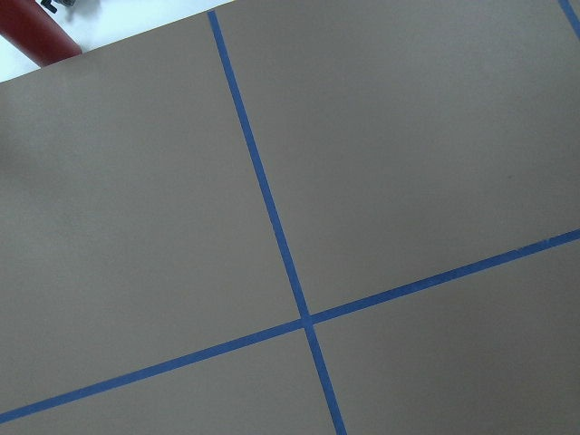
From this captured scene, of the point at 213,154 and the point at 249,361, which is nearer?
the point at 249,361

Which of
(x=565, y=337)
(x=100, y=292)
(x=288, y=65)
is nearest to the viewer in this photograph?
(x=565, y=337)

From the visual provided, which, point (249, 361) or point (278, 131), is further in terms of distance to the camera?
point (278, 131)

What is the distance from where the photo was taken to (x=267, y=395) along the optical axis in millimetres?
440

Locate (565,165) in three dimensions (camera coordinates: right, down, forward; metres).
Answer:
(0.299, -0.059, 0.456)

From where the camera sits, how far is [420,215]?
460 millimetres

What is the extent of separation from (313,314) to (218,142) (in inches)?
8.87

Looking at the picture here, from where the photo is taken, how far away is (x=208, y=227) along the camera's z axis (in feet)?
1.57

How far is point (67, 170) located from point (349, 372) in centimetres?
40.0

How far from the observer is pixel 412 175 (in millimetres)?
469

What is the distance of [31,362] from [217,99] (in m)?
0.37

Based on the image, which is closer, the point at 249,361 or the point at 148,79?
the point at 249,361

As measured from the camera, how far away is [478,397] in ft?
1.39

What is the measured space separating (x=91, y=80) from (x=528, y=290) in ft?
1.84

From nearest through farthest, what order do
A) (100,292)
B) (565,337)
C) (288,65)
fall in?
(565,337) < (100,292) < (288,65)

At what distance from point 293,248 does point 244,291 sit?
0.233 feet

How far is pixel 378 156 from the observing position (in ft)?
1.56

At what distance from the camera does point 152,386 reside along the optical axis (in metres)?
0.45

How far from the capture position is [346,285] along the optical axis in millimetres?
453

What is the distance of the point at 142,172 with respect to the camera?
497 mm

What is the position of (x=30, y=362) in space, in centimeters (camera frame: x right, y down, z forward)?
(-29.0, 15.9, 46.7)

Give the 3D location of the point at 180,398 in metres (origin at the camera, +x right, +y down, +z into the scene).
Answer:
(-0.116, 0.189, 0.447)

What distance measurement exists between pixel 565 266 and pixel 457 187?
0.448 feet
